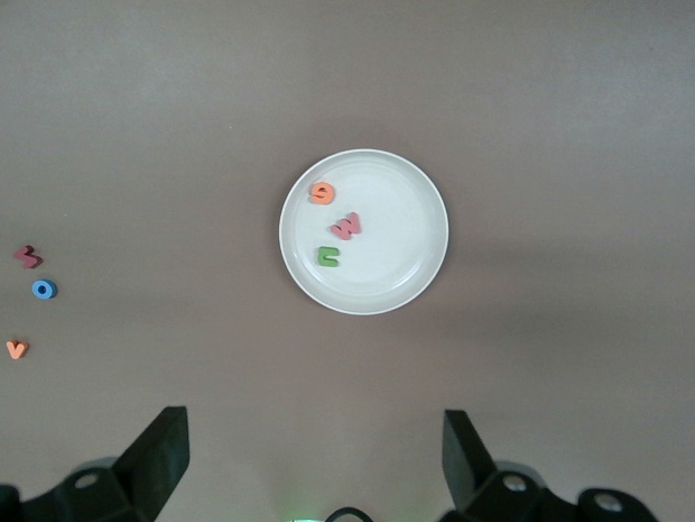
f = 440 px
Pixel 194,118 has a depth from the camera of 19.6 inches.
By my estimate, pixel 407,121 is 19.6 inches from the camera.
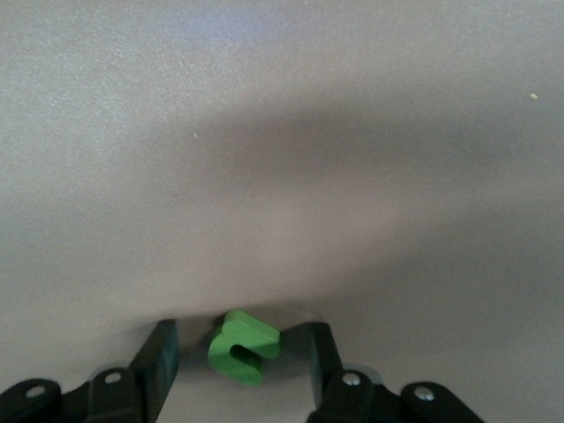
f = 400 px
Pixel 536,104 has a depth from the camera of 5.4 inches.
By my estimate, pixel 459,90 is 5.3 inches from the camera.
